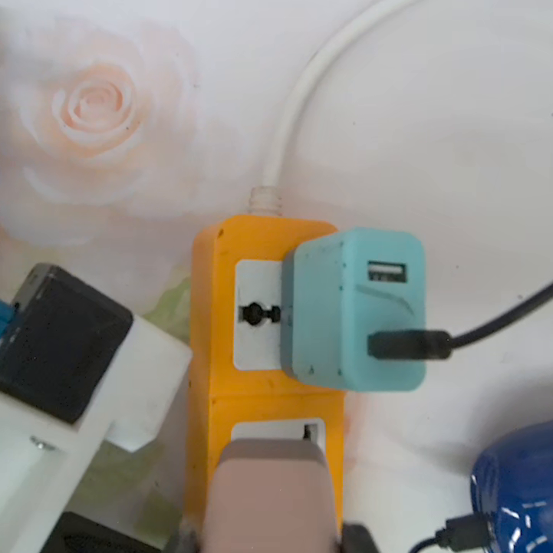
**If you traced a finger across the picture starting from its right side, would it hit the orange power strip after the teal USB charger block seen at <353, 284>?
A. yes B. no**
A.

**Making a two-panel strip of the teal USB charger block seen at <353, 284> and the orange power strip arranged as they are in the photo, which panel goes on the left, the teal USB charger block seen at <353, 284> or the orange power strip?
A. the teal USB charger block B. the orange power strip**
B.

